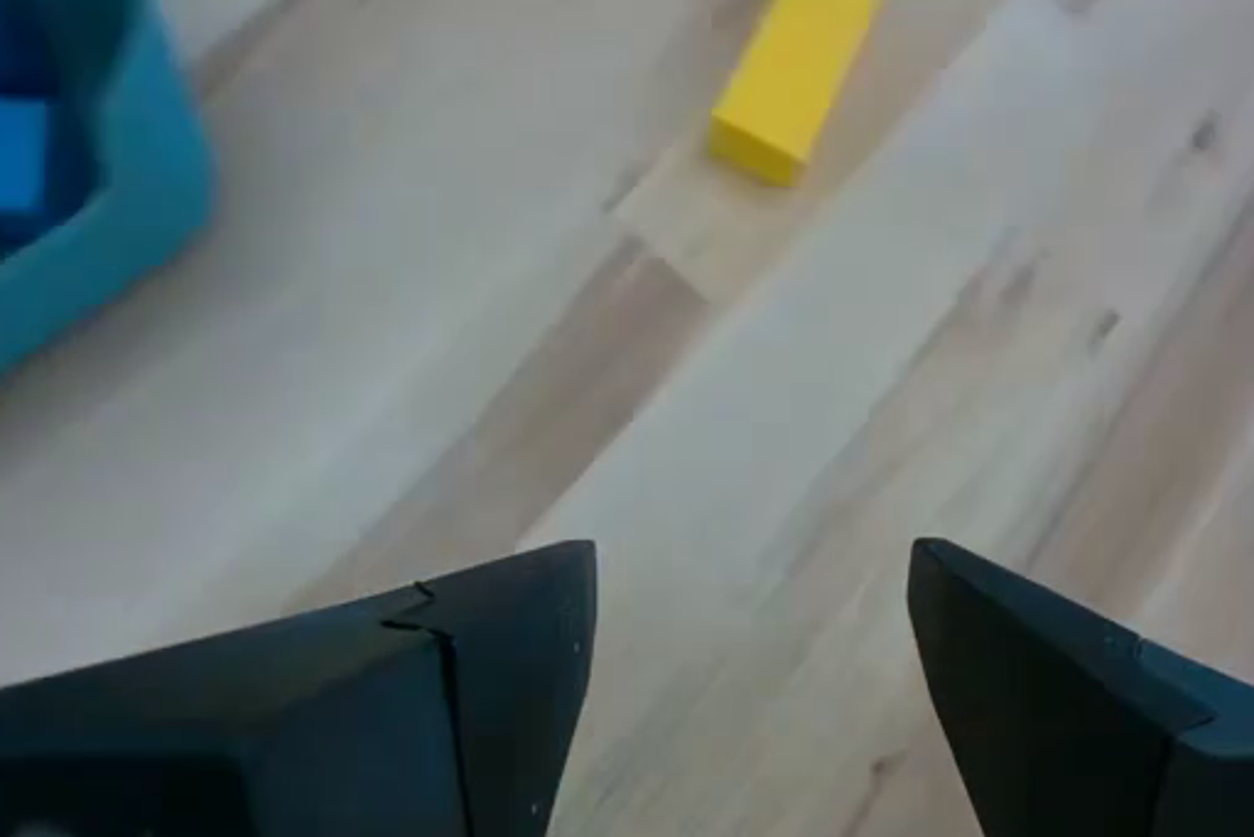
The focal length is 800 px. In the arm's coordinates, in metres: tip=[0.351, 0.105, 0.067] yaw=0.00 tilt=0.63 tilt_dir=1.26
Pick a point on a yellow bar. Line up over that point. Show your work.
Yellow bar: at (796, 79)
Where the gripper would land: (658, 601)
Offset right in the image ≈ 0.031 m
Offset up in the image ≈ 0.126 m
Image right, in the arm's axes = (cos(yaw), sin(yaw)) = (cos(0.00), sin(0.00)) = (1.000, 0.000)
Image up, in the arm's axes = (-sin(yaw), cos(yaw)) = (0.000, 1.000)
Move = offset right * image right + offset up * image up = 0.031 * (1.000, 0.000) + 0.126 * (0.000, 1.000) = (0.031, 0.126) m
Goal = tip + move = (0.351, 0.105) + (0.031, 0.126) = (0.382, 0.231) m
Length of the move = sqrt(0.031^2 + 0.126^2) = 0.130 m
Lined up already (within 0.02 m)? 0.130 >= 0.02, so no
